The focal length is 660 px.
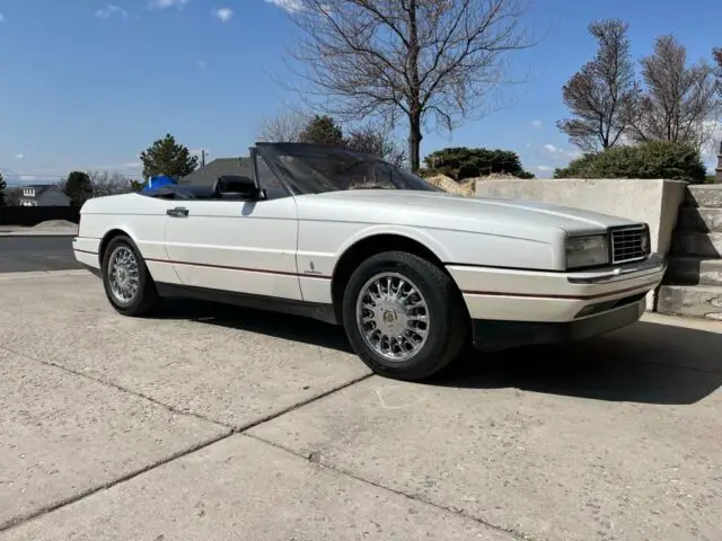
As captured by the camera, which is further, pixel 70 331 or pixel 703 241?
pixel 703 241

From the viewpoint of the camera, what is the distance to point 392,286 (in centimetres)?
393

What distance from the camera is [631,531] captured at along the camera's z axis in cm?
235

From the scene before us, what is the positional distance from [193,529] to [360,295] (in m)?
1.95

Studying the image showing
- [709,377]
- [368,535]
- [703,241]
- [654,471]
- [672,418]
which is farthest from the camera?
[703,241]

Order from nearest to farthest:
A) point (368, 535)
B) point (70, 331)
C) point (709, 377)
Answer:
1. point (368, 535)
2. point (709, 377)
3. point (70, 331)

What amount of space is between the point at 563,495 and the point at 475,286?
1.29 meters

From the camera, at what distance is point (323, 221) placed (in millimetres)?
4195

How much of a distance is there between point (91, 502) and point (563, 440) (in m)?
2.08

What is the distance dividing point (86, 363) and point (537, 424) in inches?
113

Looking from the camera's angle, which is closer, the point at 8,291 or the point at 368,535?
the point at 368,535

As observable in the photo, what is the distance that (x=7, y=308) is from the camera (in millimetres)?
6223

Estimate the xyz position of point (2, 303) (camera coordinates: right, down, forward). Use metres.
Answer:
(-3.53, 0.33, 6.48)

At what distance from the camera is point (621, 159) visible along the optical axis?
8.65 meters

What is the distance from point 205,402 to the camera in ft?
11.7

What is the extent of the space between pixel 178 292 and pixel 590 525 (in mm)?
3842

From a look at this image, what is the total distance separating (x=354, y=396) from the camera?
12.2 ft

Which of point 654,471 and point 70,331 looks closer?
point 654,471

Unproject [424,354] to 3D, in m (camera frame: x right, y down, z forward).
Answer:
(0.37, 0.48, 3.77)

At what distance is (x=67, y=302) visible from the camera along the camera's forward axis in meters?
6.57

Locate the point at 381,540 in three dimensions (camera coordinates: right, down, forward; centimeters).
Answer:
(7, 94, 229)

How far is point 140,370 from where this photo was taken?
4168mm

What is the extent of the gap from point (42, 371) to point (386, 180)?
2.74m
